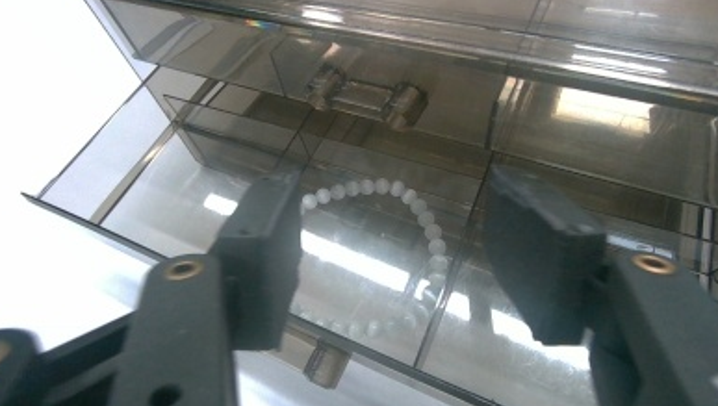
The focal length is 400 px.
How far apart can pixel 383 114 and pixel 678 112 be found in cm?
6.8

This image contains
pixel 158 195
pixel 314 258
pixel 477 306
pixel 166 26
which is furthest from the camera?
pixel 158 195

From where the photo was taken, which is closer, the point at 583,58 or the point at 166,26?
the point at 583,58

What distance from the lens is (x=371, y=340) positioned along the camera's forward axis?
0.535 feet

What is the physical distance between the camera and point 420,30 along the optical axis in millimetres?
103

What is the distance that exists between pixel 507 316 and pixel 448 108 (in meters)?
0.095

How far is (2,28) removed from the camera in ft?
1.155

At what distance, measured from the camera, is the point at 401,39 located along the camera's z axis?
10.2cm

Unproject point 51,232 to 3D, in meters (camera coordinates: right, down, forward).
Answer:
(-0.164, 0.016, 0.216)

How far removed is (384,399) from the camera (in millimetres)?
150

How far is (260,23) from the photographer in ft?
0.395

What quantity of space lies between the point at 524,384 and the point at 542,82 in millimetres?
111

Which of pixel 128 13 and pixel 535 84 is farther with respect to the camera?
pixel 128 13

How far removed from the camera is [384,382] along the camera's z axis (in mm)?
153

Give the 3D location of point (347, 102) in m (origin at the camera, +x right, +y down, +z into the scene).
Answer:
(-0.003, -0.029, 0.118)

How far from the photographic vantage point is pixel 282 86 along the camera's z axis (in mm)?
138

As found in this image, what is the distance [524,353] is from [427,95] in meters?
0.106
